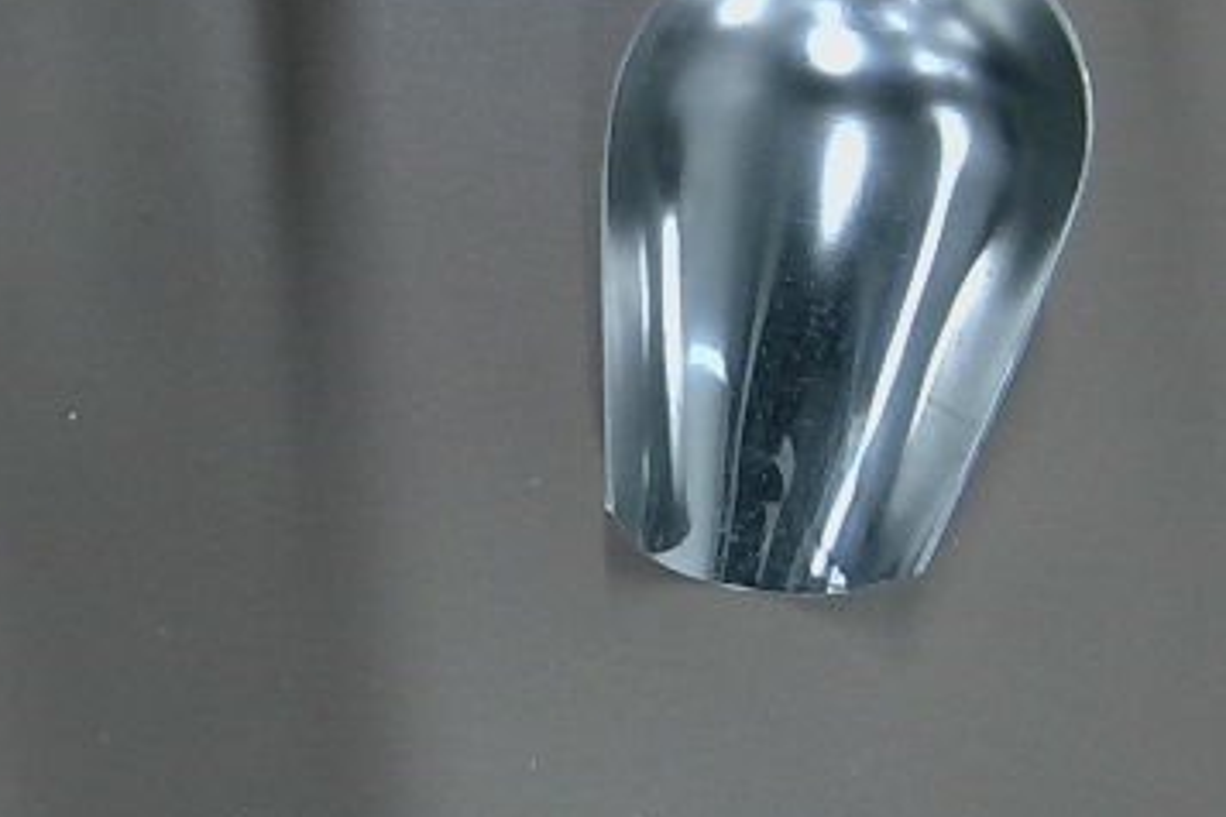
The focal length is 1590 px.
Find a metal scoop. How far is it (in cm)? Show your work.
Location: (846, 149)
Endpoints: (635, 46), (1087, 107)
Apparent size = √((1087 - 635)² + (107 - 46)²) = 456 px
Real size ≈ 9.3 cm
Distance = focal length · real size / apparent size = 1590 · 9.3 / 456 = 32.4 cm
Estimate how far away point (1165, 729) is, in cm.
35.5
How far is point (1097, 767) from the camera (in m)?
0.355
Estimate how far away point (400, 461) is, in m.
0.370
